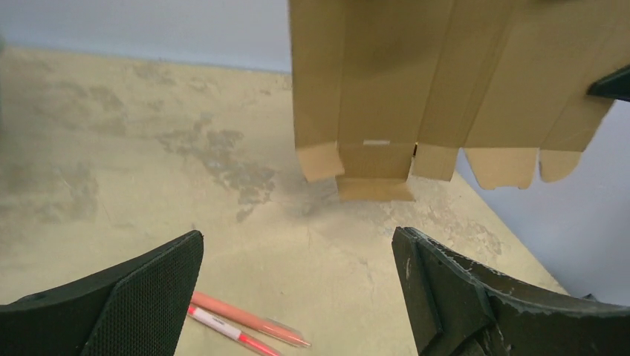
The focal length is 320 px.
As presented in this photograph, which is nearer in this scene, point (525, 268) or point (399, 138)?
point (399, 138)

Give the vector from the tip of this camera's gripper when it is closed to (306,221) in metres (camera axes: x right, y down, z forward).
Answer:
(-0.010, 0.035, 0.303)

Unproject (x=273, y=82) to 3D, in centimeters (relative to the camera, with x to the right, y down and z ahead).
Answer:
(-9.4, -20.1, 66.6)

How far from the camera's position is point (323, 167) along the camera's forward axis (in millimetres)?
344

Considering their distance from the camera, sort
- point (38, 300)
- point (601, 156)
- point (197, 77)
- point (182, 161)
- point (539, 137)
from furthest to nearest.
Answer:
point (601, 156) > point (197, 77) > point (182, 161) > point (539, 137) > point (38, 300)

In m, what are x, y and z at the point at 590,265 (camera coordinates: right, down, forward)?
(0.553, 0.174, 0.645)

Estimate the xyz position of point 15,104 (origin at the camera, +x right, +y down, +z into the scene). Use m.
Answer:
(-0.353, -0.087, 0.369)

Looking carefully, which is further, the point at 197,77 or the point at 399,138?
the point at 197,77

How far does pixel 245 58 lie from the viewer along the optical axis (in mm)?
675

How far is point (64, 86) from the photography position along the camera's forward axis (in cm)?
41.9

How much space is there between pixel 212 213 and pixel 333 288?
175 millimetres

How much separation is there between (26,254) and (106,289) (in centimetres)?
28.4

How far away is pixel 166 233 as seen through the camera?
34.8cm

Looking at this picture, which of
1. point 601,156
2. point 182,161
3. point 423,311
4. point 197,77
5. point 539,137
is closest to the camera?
point 423,311

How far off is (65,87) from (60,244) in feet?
0.780

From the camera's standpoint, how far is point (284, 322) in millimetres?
341

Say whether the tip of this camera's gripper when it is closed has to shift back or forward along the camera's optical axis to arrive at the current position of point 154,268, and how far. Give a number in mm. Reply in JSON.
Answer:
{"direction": "back", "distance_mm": 44}

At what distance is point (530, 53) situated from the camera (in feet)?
0.930

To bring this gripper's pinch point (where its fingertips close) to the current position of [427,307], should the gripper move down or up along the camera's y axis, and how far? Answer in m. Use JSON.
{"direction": "down", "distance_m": 0.021}

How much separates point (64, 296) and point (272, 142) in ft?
1.539

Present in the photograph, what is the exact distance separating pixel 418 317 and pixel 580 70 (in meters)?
0.310

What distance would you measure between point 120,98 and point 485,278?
0.506 metres

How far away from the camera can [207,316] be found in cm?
30.5

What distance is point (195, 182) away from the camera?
41.0cm

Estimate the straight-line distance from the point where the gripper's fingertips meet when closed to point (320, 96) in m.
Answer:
0.186

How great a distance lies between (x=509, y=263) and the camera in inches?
23.85
